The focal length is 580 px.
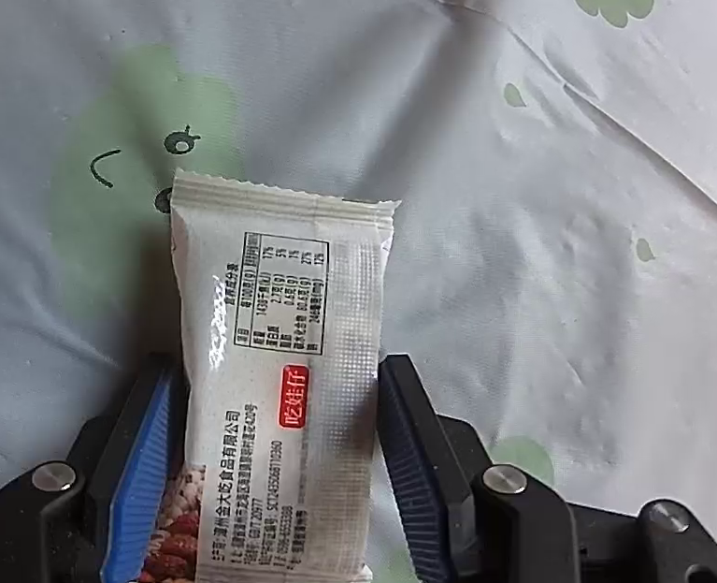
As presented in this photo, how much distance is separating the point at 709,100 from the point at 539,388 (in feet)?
0.452

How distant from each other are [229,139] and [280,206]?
1.00 inches

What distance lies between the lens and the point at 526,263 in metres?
0.145

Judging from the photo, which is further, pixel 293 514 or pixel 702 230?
pixel 702 230

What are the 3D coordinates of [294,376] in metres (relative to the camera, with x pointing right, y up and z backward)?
(-0.012, -0.017, -0.113)

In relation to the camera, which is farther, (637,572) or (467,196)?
(467,196)

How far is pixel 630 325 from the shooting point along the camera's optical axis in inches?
5.90

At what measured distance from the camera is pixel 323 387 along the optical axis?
0.373 ft

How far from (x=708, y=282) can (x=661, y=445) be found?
55mm

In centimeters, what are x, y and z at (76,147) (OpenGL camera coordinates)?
(-6.6, 3.3, -12.0)

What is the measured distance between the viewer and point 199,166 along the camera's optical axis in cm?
12.7

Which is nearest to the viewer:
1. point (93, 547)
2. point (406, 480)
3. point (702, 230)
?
point (93, 547)

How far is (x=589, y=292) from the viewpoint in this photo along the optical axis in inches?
5.84

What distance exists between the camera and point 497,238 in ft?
0.473

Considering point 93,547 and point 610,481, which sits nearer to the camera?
point 93,547

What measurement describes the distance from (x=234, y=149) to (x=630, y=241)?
0.115 m

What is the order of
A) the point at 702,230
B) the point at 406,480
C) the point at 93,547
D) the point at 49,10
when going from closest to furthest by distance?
the point at 93,547 < the point at 406,480 < the point at 49,10 < the point at 702,230

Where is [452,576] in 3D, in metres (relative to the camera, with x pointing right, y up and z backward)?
(0.014, -0.039, -0.071)

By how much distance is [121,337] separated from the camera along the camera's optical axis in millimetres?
115

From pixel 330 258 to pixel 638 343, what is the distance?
0.093 metres

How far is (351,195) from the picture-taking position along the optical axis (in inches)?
5.35

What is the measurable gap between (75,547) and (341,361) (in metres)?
0.063

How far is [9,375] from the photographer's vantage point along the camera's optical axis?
10.6 centimetres
